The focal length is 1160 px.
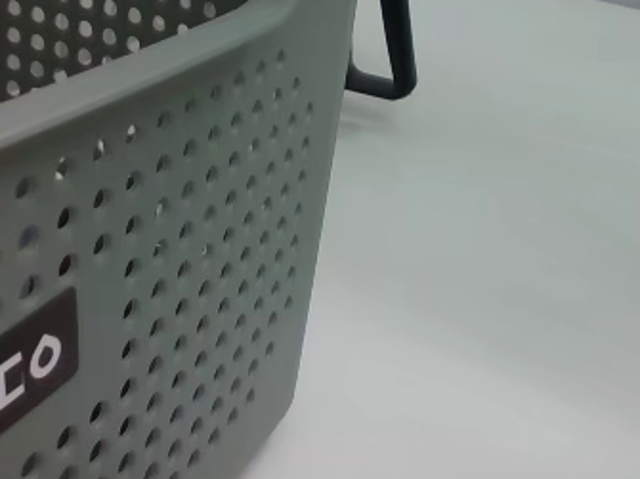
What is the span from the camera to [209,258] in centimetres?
28.1

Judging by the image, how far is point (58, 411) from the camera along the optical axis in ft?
0.790

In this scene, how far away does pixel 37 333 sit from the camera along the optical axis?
224 millimetres

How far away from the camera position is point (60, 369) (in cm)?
23.6

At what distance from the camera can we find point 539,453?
1.260 feet

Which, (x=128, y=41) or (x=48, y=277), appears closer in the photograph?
(x=48, y=277)

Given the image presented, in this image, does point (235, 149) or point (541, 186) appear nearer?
point (235, 149)

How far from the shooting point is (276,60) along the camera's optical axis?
279 mm

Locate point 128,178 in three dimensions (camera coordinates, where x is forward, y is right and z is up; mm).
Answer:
(234, -38, 12)

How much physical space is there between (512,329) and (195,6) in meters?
0.174

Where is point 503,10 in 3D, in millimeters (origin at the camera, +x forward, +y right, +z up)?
(829, 133, 166)

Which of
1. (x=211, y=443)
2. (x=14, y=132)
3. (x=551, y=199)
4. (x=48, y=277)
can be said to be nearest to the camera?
(x=14, y=132)

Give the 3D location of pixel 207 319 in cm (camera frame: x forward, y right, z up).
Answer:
(29.1, -2.8, -2.0)

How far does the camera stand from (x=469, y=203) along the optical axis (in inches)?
21.35

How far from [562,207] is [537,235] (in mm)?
36

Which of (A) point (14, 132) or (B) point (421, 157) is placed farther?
(B) point (421, 157)

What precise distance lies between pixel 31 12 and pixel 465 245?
20.6cm

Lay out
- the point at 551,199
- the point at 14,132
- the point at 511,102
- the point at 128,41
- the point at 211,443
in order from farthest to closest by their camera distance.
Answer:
the point at 511,102
the point at 551,199
the point at 128,41
the point at 211,443
the point at 14,132

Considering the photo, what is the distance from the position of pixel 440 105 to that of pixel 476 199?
117mm

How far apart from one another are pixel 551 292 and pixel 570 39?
35.7 cm

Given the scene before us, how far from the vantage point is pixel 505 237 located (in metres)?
0.515

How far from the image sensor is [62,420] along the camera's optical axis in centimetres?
24.3
